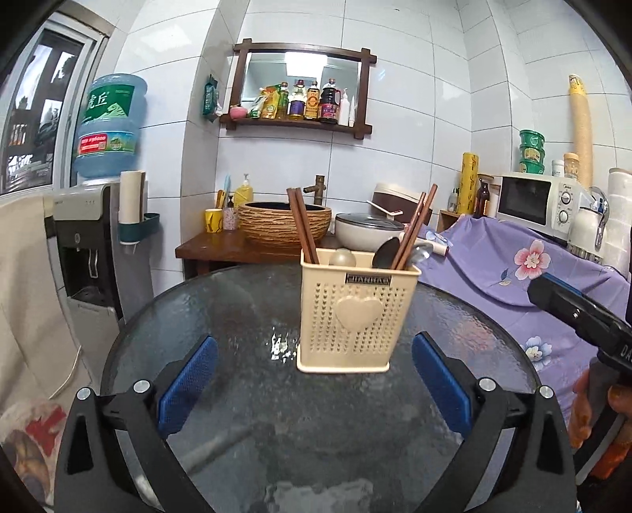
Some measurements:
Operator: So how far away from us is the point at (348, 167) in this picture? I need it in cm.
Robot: 119.9 centimeters
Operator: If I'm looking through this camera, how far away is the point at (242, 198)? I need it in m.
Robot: 1.126 meters
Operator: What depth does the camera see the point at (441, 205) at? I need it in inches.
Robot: 51.3 inches
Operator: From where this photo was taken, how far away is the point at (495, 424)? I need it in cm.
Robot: 4.4 centimeters
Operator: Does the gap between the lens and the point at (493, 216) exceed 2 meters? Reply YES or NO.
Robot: NO
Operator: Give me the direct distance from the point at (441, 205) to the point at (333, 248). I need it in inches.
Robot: 32.1 inches
